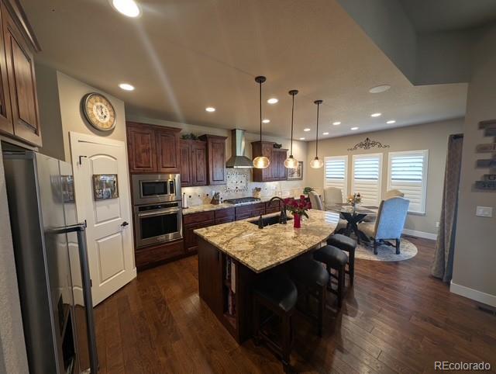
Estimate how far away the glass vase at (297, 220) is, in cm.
242.4
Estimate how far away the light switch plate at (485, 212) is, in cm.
218.7
